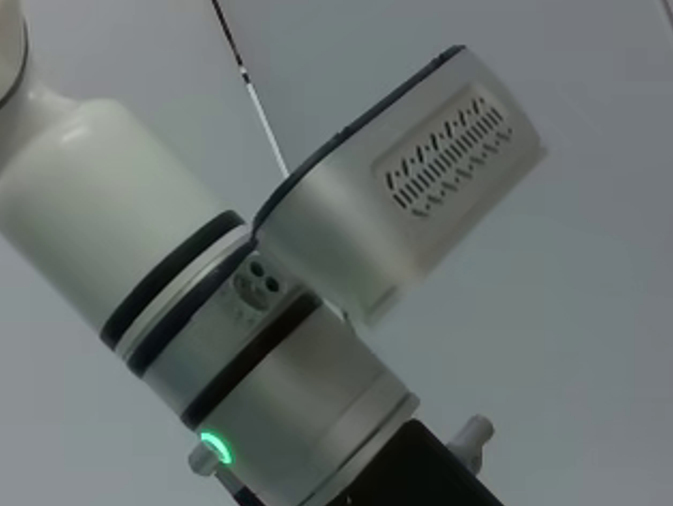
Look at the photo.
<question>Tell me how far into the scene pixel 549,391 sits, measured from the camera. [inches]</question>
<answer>31.9 in</answer>
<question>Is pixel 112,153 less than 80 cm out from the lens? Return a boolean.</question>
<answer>true</answer>
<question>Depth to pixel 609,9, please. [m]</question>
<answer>0.662 m</answer>
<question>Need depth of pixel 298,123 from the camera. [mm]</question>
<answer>945 mm</answer>
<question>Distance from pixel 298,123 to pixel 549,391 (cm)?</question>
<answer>27.6 cm</answer>
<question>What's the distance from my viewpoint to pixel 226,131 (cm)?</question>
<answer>96.8 cm</answer>
